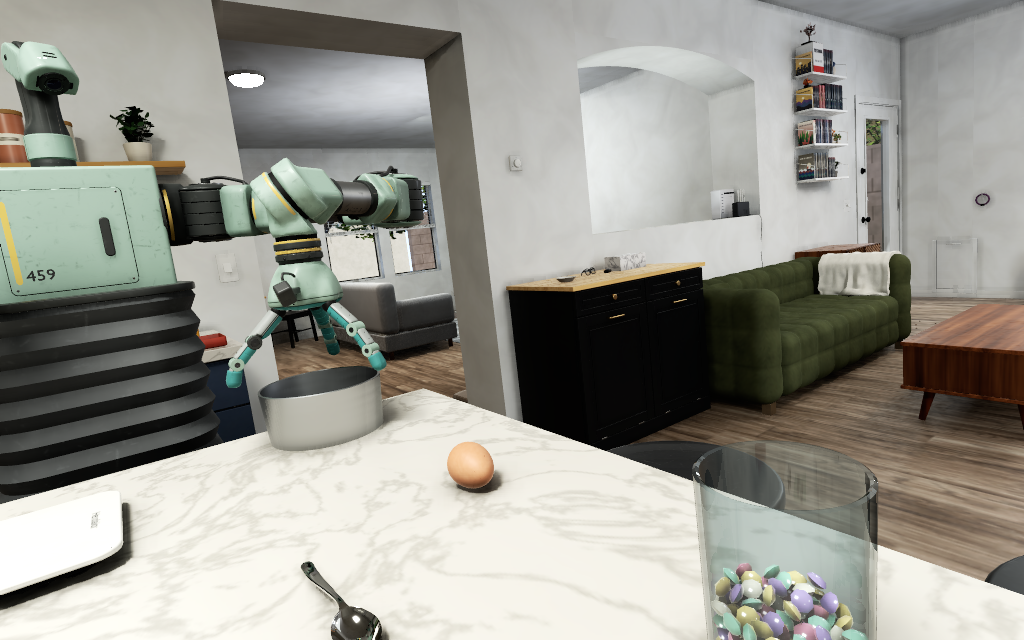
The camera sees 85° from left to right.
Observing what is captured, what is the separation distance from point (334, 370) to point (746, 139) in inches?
177.74

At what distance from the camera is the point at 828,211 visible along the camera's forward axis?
5159mm

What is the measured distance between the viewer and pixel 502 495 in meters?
0.518

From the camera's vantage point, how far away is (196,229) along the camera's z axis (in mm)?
1006

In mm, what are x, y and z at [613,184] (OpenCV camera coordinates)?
(1186, -1584, 6494)

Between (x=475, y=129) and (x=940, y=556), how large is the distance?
2609mm

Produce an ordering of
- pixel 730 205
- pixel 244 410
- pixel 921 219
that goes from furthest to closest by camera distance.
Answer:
pixel 921 219 > pixel 730 205 > pixel 244 410

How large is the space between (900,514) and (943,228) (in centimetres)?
519.3

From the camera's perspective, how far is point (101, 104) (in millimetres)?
2010

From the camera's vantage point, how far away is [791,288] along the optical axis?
430.6 centimetres

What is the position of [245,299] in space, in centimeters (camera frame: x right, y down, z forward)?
(-111.4, -8.6, 232.3)

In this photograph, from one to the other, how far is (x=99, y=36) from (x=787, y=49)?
15.558 feet

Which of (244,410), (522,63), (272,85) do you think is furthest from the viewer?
(272,85)

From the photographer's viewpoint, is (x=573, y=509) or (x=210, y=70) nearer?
(x=573, y=509)

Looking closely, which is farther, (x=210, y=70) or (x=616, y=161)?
(x=616, y=161)

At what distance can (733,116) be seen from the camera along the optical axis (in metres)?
4.547

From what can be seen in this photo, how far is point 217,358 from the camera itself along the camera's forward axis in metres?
1.690

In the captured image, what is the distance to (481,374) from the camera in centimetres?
328.4

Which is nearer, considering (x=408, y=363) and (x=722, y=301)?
(x=722, y=301)

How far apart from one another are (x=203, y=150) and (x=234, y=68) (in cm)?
287.5

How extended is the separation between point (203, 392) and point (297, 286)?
15.78 inches

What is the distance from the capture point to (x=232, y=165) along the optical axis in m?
2.267

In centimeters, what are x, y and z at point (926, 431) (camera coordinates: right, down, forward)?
(200.0, 53.8, 268.1)
